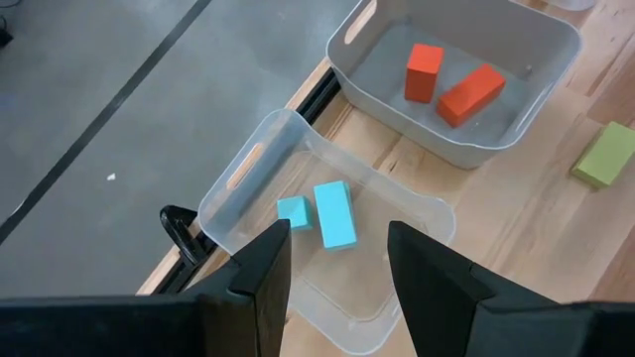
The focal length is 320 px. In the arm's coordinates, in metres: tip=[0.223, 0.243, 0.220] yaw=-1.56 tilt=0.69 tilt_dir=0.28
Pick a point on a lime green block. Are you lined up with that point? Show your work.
Lime green block: at (602, 162)
Spot straight below the gripper: (380, 269)
Error right in the image ≈ 0.210 m
Error up in the image ≈ 0.092 m
Image right, in the arm's axes = (cos(yaw), sin(yaw)) = (cos(-1.56), sin(-1.56)) = (0.011, -1.000)
Image up, in the arm's axes = (-sin(yaw), cos(yaw)) = (1.000, 0.011)
Move = error right × image right + error up × image up = 0.210 × (0.011, -1.000) + 0.092 × (1.000, 0.011) = (0.094, -0.209) m
Goal = tip + move = (0.223, 0.243) + (0.094, -0.209) = (0.317, 0.034) m
Distance to move = √(0.094² + (-0.209)²) = 0.229 m
Lined up (within 0.02 m)? 0.229 ≥ 0.02, so no
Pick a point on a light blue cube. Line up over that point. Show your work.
Light blue cube: at (294, 208)
Spot straight below the gripper: (380, 269)
Error right in the image ≈ -0.078 m
Error up in the image ≈ 0.058 m
Image right, in the arm's axes = (cos(yaw), sin(yaw)) = (cos(-1.56), sin(-1.56)) = (0.011, -1.000)
Image up, in the arm's axes = (-sin(yaw), cos(yaw)) = (1.000, 0.011)
Move = error right × image right + error up × image up = -0.078 × (0.011, -1.000) + 0.058 × (1.000, 0.011) = (0.057, 0.079) m
Goal = tip + move = (0.223, 0.243) + (0.057, 0.079) = (0.280, 0.322) m
Distance to move = √(0.057² + 0.079²) = 0.097 m
Lined up before the move (within 0.02 m)? 0.097 ≥ 0.02, so no
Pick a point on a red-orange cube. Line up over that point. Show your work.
Red-orange cube: at (427, 55)
Spot straight below the gripper: (380, 269)
Error right in the image ≈ 0.060 m
Error up in the image ≈ 0.194 m
Image right, in the arm's axes = (cos(yaw), sin(yaw)) = (cos(-1.56), sin(-1.56)) = (0.011, -1.000)
Image up, in the arm's axes = (-sin(yaw), cos(yaw)) = (1.000, 0.011)
Move = error right × image right + error up × image up = 0.060 × (0.011, -1.000) + 0.194 × (1.000, 0.011) = (0.195, -0.058) m
Goal = tip + move = (0.223, 0.243) + (0.195, -0.058) = (0.418, 0.185) m
Distance to move = √(0.195² + (-0.058)²) = 0.203 m
Lined up before the move (within 0.02 m)? 0.203 ≥ 0.02, so no
